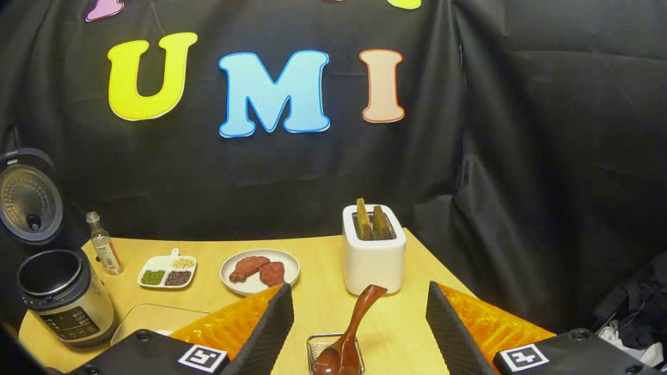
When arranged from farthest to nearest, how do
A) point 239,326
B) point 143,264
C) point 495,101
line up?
point 495,101, point 143,264, point 239,326

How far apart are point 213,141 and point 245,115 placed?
140 millimetres

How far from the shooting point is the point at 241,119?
0.83 meters

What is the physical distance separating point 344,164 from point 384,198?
0.24m

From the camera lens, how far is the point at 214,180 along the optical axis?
866mm

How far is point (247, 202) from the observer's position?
92.1cm

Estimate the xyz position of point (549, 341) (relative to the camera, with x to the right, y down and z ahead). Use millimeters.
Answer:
(73, 63, 58)

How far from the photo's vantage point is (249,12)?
72.2cm

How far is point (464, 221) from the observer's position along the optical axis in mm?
1005

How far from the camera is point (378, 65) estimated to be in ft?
2.98

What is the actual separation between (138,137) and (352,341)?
0.89 metres

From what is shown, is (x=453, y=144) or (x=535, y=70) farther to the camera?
(x=453, y=144)

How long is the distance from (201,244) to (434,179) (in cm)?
91.8

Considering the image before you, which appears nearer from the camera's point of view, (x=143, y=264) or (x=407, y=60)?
(x=143, y=264)

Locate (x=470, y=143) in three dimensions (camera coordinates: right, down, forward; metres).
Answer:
(0.570, -0.205, 1.043)

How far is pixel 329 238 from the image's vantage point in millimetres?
872

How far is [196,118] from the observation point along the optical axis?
787 mm

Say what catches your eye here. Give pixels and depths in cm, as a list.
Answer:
- wooden spoon [349,335]: 34.1 cm
